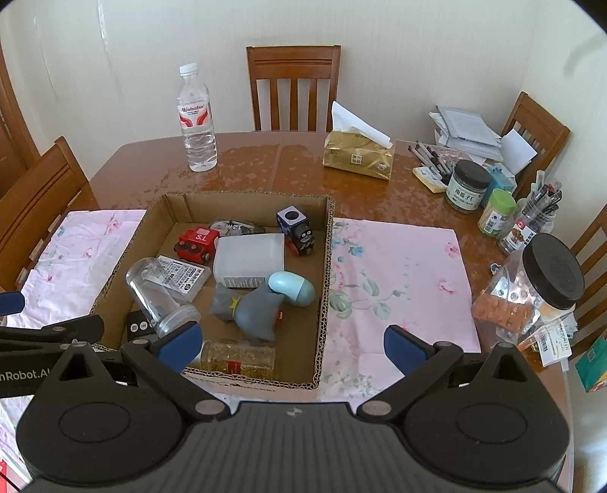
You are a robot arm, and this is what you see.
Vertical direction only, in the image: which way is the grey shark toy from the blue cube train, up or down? down
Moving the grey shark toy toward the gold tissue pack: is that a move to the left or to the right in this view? right
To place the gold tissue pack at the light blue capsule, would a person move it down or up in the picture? down
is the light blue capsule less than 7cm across Yes
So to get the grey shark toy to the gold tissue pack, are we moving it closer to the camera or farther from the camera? farther
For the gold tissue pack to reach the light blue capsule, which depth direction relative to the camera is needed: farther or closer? closer
